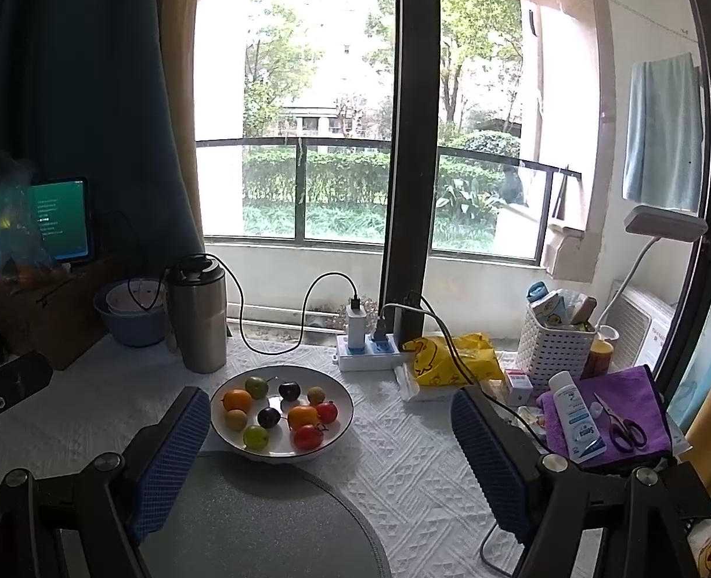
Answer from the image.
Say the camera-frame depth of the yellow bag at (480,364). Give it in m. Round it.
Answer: 0.47 m.
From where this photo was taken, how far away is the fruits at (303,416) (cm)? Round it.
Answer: 40 cm.
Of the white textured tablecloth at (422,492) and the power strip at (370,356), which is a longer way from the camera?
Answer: The power strip.
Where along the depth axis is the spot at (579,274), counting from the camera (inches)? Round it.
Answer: 77 in.
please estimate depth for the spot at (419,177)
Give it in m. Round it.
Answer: 0.56 m.
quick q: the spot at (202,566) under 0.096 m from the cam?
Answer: No.
